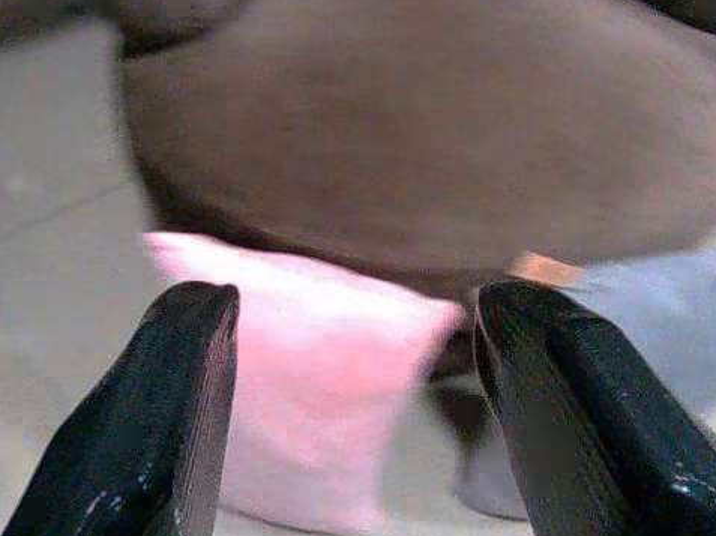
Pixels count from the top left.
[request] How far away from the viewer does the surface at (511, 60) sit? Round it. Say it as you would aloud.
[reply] Sixty-two centimetres
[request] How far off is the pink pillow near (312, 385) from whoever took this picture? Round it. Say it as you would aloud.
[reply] Fifty centimetres
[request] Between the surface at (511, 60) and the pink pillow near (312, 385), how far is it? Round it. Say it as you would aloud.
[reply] Thirty-seven centimetres
